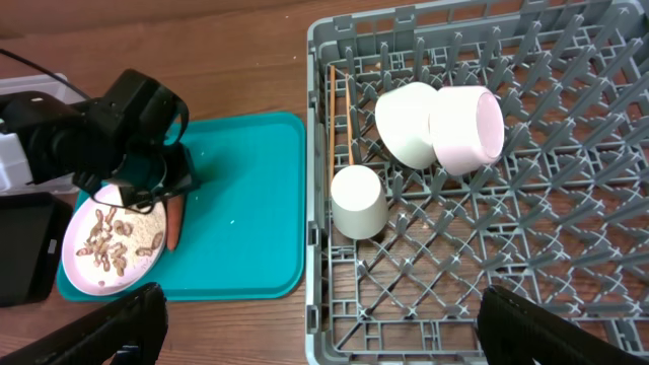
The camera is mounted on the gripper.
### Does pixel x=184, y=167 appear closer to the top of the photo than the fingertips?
Yes.

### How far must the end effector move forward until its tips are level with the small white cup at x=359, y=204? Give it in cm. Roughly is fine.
25 centimeters or so.

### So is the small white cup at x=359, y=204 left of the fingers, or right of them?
My answer: right.

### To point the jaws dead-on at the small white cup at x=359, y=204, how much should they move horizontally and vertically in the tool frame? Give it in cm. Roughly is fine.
The gripper should go 4 centimeters right and 10 centimeters down.

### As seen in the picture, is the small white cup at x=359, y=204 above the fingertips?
Yes.

